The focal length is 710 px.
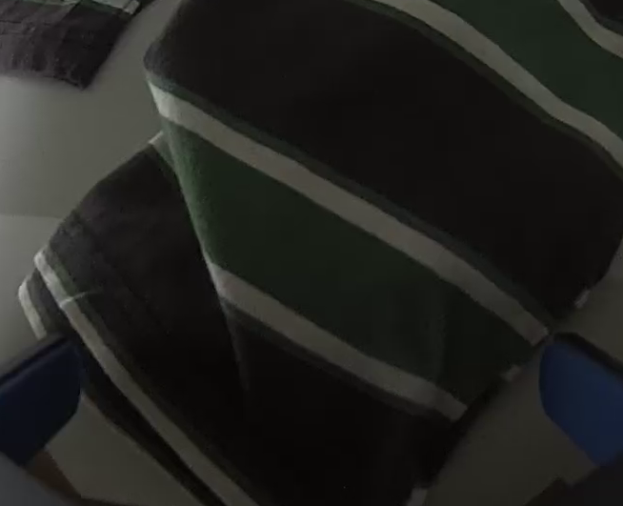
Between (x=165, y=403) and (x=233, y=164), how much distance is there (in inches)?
2.57

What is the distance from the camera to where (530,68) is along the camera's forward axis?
0.601 ft

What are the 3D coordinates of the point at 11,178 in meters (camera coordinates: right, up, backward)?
(-0.108, 0.025, -0.241)

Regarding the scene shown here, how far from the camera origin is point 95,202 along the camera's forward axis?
0.21 metres

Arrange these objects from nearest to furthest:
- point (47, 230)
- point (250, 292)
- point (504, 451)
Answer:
point (250, 292) → point (504, 451) → point (47, 230)

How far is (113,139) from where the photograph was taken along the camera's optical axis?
0.748 ft

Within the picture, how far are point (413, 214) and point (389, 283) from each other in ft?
0.06

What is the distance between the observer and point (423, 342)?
17.8 cm

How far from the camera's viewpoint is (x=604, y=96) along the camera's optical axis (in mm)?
186

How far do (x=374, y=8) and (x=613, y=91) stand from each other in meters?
0.07

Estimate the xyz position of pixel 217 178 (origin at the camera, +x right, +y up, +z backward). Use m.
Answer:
(-0.024, 0.019, -0.180)

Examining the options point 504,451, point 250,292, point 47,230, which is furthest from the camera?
point 47,230

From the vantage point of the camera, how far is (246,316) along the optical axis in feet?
0.57

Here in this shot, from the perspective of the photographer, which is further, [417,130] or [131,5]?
[131,5]

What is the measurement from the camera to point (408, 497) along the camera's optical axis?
195 millimetres

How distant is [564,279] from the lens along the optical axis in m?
0.18

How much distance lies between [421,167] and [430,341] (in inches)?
1.74

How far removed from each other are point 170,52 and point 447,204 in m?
0.09

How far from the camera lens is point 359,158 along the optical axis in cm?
17.8

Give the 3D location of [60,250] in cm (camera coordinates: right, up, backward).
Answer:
(-7.5, 0.0, -20.3)

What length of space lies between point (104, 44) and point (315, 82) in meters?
0.10

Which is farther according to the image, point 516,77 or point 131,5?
point 131,5

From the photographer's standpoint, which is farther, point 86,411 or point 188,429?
point 86,411
